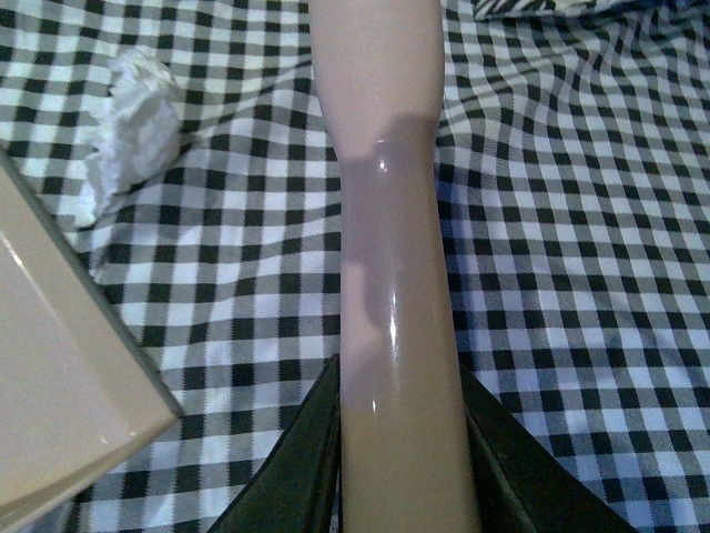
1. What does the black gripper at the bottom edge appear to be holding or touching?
It appears to be touching a long, glossy, beige-pink object.
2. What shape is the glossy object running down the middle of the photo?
Long and rounded, like a rod
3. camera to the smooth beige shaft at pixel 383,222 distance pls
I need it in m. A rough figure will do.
0.09m
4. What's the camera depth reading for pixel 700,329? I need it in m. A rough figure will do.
0.23m
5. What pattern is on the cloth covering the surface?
Dark and white checks
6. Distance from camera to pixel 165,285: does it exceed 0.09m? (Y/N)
Y
